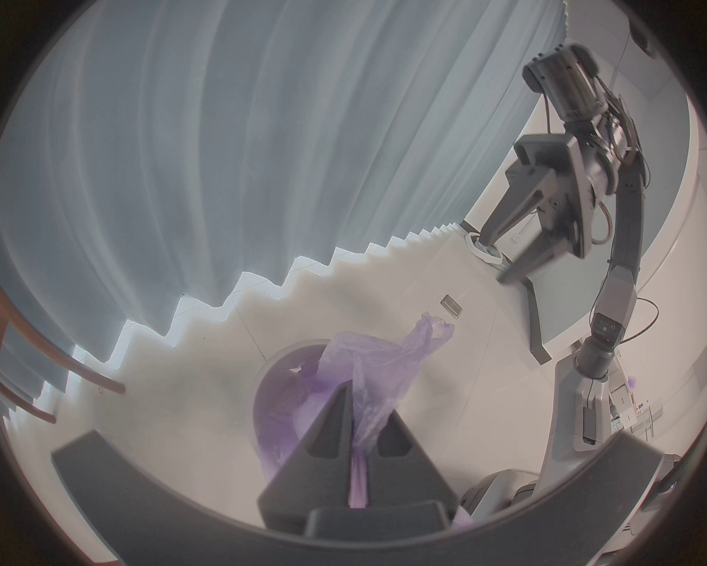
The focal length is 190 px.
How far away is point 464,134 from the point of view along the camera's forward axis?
25.42 inches

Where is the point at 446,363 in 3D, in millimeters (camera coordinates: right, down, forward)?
(366, 309, 659)

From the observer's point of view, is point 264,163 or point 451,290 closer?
point 264,163

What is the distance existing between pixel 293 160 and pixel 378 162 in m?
0.339

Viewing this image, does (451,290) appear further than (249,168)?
Yes

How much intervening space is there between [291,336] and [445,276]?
3.096 ft

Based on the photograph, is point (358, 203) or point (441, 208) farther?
point (441, 208)

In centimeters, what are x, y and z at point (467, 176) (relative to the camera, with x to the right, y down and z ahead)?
(76.4, -71.0, 104.6)

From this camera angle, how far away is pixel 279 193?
392 millimetres

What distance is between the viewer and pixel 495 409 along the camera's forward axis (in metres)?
0.578

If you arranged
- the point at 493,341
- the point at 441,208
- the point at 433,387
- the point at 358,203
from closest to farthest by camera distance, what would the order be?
the point at 433,387 → the point at 358,203 → the point at 493,341 → the point at 441,208

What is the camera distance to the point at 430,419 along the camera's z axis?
488 mm

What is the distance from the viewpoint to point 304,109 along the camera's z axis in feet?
0.888

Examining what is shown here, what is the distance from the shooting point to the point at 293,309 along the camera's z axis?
1.954 ft

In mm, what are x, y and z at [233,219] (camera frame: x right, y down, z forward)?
(-284, -152, 397)

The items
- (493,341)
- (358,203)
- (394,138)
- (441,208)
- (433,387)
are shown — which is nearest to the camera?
(394,138)

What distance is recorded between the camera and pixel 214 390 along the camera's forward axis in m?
0.360

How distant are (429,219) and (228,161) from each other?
1197 millimetres

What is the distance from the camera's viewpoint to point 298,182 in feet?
1.204

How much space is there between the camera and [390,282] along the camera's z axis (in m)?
0.857

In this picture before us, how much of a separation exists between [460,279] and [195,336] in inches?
53.42

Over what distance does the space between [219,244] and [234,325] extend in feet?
0.796

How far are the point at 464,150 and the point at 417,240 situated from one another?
637mm
